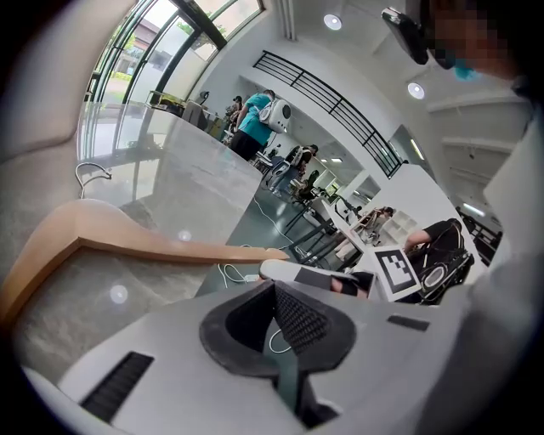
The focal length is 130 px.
(1) Depth reading at the point at (376, 177)? Tell me briefly.
Solution: Maybe 3.59 metres.
(2) i need the depth for the point at (180, 209)
Tell me briefly.
Solution: Around 0.15 metres.
(3) Find the depth of the point at (303, 114). Tell me briefly.
Solution: Around 3.40 metres.
(4) quick check: the point at (321, 181) or the point at (324, 127) closer to cam? Tell me briefly.
Solution: The point at (324, 127), I think.
(5) Camera-to-point at (314, 110) range? Tell me briefly.
Solution: It's roughly 3.13 metres from the lens.
(6) how far apart the point at (314, 110) and the point at (376, 177)
Tell me briefly.
Solution: ~3.03 metres
